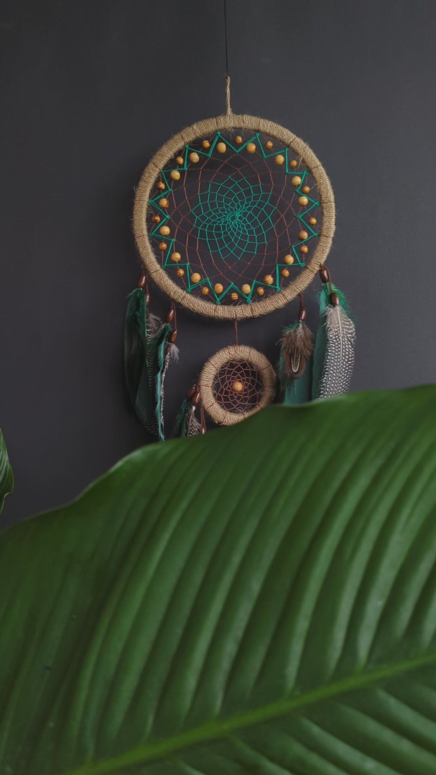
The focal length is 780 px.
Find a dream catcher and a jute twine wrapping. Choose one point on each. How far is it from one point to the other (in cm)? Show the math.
Dream catcher: at (237, 268), depth ~ 83.4 cm
Jute twine wrapping: at (189, 139), depth ~ 77.9 cm
Gap across the image ~ 13.0 cm
Depth gap = 83.4 - 77.9 = 5.5 cm
Straight-line distance = sqrt(gap across the image**2 + depth gap**2) = sqrt(13.0**2 + 5.5**2) = 14.1 cm
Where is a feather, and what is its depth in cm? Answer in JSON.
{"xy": [146, 362], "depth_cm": 80.3}
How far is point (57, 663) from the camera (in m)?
0.349
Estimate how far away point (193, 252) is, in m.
0.829
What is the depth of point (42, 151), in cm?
83.6
